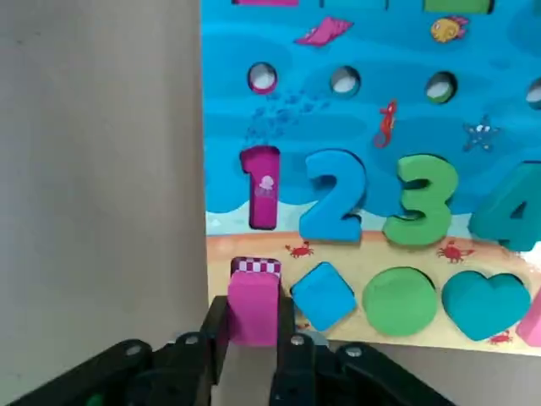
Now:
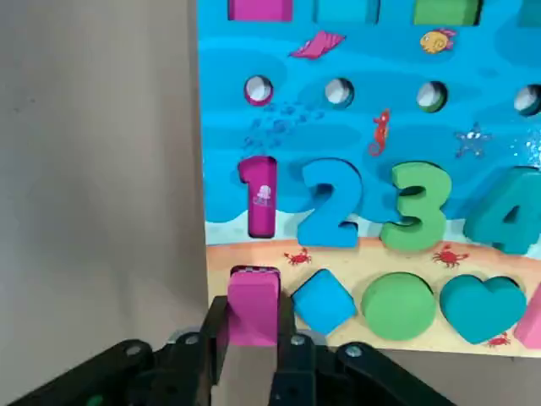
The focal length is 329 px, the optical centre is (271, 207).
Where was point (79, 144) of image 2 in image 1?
[87, 80]
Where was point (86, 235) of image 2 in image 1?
[90, 181]
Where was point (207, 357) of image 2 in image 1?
on the gripper
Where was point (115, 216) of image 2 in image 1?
[121, 161]
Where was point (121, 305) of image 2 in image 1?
[122, 259]
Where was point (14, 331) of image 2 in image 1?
[11, 281]
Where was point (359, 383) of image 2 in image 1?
on the gripper
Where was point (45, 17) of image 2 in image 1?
out of view
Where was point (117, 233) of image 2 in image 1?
[123, 180]
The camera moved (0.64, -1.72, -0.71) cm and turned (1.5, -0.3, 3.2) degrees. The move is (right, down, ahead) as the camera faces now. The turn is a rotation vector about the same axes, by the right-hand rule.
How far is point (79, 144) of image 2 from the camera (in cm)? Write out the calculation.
Match in image 1: (87, 80)
Lens distortion: small
Without the rotation = (87, 80) rotated by (-1.5, 0.3, -3.2) degrees = (84, 100)
Shift in y = 100 - 144 = -44 px
Pixels from centre = 100 - 207 = -107 px
Depth = (focal length * move down - pixels from centre * move ahead) / shift = (329 * (-1.72) - (-107) * (-0.71)) / (-44) = (-565.88 - 75.97) / (-44) = -641.85 / (-44) = 14.6 cm
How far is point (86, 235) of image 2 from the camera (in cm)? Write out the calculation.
Match in image 1: (90, 181)
Lens distortion: small
Without the rotation = (90, 181) rotated by (-1.5, 0.3, -3.2) degrees = (92, 200)
Shift in y = 200 - 235 = -35 px
Pixels from centre = 200 - 207 = -7 px
Depth = (focal length * move down - pixels from centre * move ahead) / shift = (329 * (-1.72) - (-7) * (-0.71)) / (-35) = (-565.88 - 4.97) / (-35) = -570.85 / (-35) = 16.3 cm
